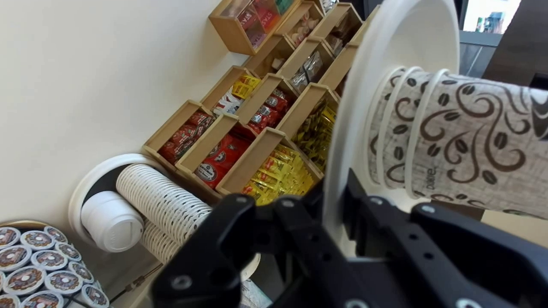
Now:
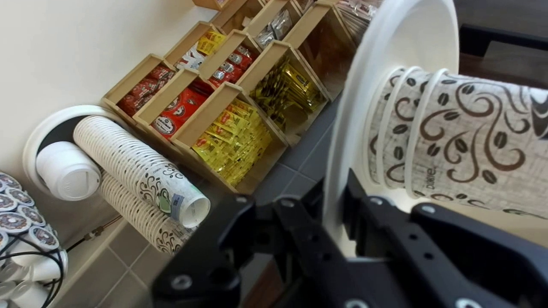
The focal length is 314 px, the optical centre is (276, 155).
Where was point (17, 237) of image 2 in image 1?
[71, 298]
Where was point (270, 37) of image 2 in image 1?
[302, 77]
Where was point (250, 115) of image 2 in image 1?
[293, 159]
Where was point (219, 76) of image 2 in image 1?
[256, 119]
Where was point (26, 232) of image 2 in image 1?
[79, 292]
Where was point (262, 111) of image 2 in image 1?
[304, 154]
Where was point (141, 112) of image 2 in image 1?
[183, 160]
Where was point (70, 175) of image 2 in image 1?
[116, 226]
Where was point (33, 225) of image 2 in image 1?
[84, 283]
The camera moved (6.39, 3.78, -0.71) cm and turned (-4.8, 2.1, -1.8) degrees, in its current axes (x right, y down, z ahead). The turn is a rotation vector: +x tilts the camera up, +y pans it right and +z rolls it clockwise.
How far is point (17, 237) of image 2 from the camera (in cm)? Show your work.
Match in image 1: (71, 298)
Lens distortion: small
Corrected for the turn = (71, 298) rotated by (4.8, -2.1, 1.8) degrees = (57, 264)
Shift in x = 57 - 17 = 40 px
Pixels from centre = 57 - 276 = -219 px
Depth = (focal length * move right - pixels from centre * move ahead) / shift = (314 * 6.39 - (-219) * (-0.71)) / 40 = (2006.46 - 155.49) / 40 = 1850.97 / 40 = 46.3 cm
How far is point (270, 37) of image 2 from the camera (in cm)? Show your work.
Match in image 1: (302, 77)
Lens distortion: small
Corrected for the turn = (302, 77) rotated by (4.8, -2.1, 1.8) degrees = (294, 49)
Shift in x = 294 - 270 = 24 px
Pixels from centre = 294 - 276 = 18 px
Depth = (focal length * move right - pixels from centre * move ahead) / shift = (314 * 6.39 - 18 * (-0.71)) / 24 = (2006.46 - (-12.78)) / 24 = 2019.24 / 24 = 84.1 cm
